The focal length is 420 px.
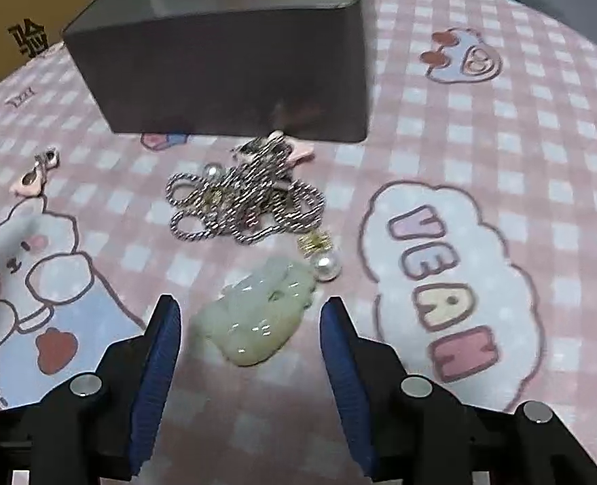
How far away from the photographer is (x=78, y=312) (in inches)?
5.89

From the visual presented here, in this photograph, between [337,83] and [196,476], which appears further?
[337,83]

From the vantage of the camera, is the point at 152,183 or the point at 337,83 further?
the point at 152,183

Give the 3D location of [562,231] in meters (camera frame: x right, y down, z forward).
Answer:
(0.107, -0.002, 0.145)

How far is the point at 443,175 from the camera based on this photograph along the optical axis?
168 millimetres

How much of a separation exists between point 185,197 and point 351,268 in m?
0.079

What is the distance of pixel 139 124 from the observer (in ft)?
0.658

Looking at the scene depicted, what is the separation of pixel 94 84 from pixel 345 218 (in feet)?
0.456

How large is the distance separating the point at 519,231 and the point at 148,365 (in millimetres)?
138

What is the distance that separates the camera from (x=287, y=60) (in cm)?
15.3

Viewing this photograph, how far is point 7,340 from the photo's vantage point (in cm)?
14.3

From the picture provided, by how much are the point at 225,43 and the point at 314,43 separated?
3.6 cm

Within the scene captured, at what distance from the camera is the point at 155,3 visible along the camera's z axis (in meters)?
0.225

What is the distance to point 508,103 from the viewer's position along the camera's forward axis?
0.618ft

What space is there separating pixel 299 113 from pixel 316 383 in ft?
0.363

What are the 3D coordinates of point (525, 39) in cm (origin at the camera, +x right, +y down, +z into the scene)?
(15.2, -12.6, 22.1)

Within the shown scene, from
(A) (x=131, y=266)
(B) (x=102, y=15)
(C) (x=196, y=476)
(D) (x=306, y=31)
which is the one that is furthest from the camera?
(B) (x=102, y=15)

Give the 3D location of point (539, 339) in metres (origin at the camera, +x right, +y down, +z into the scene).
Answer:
(0.083, 0.034, 0.124)

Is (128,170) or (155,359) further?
(128,170)

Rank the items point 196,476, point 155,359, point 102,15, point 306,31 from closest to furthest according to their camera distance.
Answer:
point 155,359
point 196,476
point 306,31
point 102,15

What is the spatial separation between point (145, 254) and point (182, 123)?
72 millimetres

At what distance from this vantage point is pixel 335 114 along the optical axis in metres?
0.172

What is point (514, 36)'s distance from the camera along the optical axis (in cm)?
22.4
